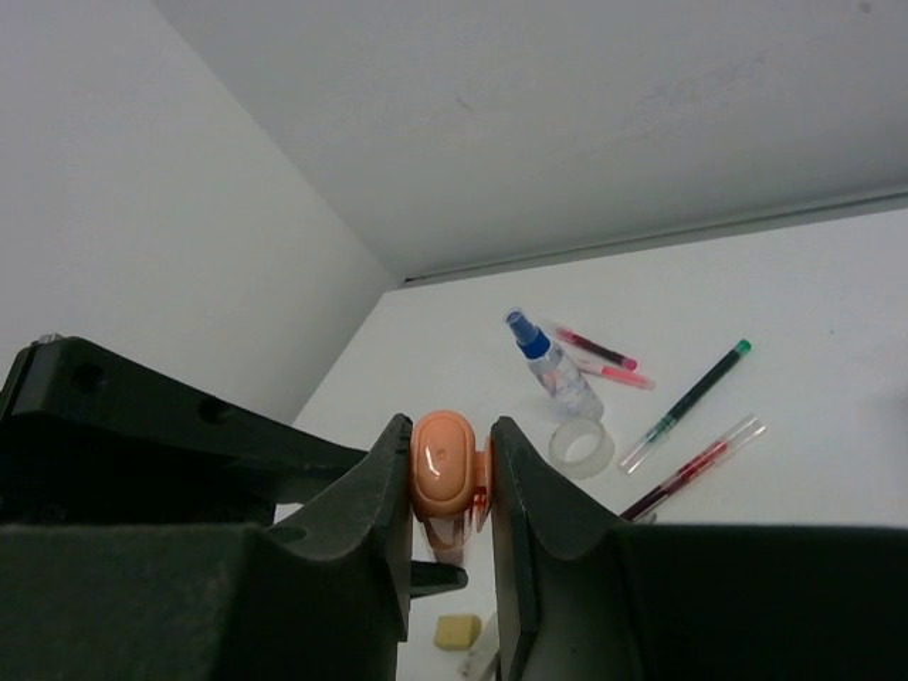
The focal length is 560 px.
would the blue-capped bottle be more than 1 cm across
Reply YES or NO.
YES
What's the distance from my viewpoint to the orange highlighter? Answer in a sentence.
The depth of the orange highlighter is 11.7 cm.
